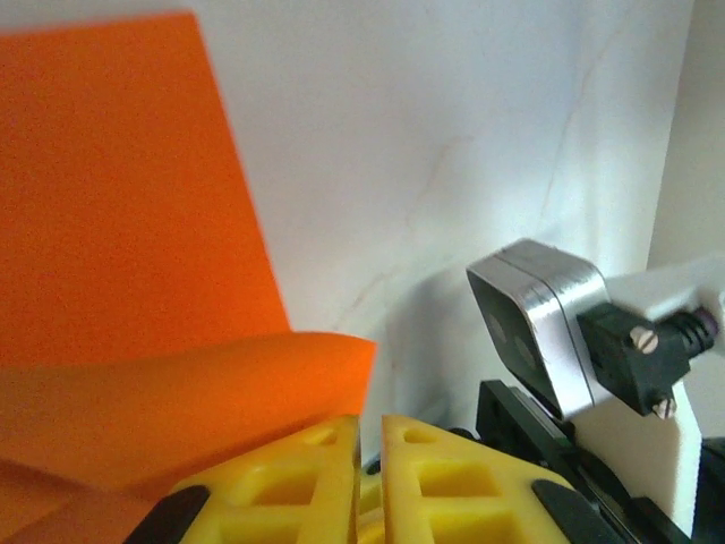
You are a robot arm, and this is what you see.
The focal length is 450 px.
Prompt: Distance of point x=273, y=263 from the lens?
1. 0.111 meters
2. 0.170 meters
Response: 1

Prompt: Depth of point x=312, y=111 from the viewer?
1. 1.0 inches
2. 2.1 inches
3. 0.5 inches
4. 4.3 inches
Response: 4

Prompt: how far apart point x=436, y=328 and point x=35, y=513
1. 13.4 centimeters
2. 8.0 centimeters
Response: 1

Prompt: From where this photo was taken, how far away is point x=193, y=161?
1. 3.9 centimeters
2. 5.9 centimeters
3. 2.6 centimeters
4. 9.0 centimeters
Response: 4

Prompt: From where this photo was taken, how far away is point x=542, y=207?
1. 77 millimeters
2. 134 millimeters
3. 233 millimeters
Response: 3

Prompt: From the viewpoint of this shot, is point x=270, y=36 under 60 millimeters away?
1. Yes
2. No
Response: 2

